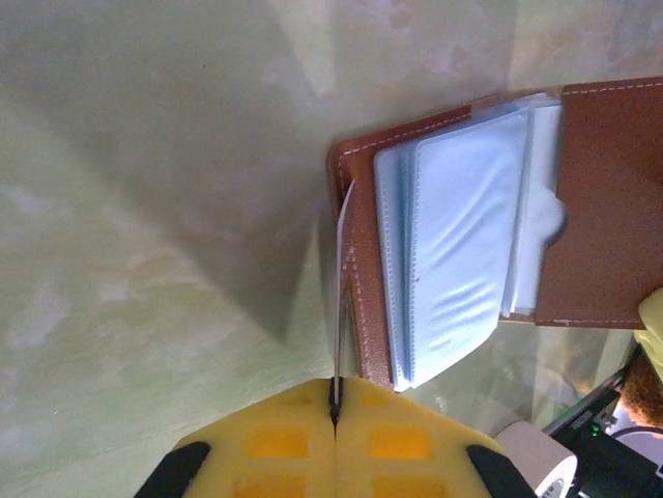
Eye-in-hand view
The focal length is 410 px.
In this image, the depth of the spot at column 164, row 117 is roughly 8.3 cm.
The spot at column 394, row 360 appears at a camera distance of 14.7 cm.
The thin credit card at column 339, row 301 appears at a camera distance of 12.7 cm.
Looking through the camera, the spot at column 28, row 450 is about 9.0 cm away.
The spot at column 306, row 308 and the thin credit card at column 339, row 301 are 1.1 cm apart.
